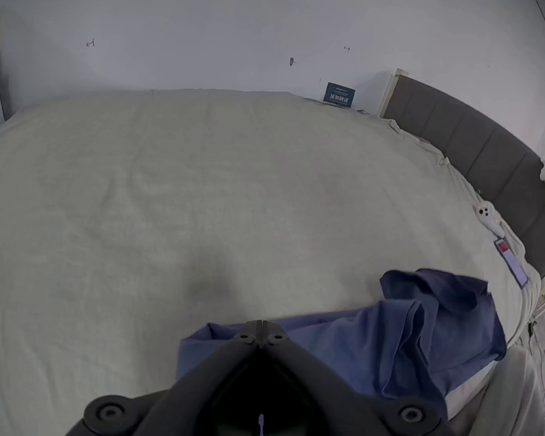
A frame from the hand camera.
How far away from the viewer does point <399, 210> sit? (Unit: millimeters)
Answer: 396 millimeters.
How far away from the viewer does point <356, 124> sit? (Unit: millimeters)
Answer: 767 millimeters.
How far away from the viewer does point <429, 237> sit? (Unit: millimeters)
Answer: 361 millimeters.
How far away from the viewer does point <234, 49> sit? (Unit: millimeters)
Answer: 814 millimeters.
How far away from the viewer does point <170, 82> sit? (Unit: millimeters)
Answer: 838 millimeters.
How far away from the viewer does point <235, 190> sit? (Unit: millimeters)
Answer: 323 millimeters.
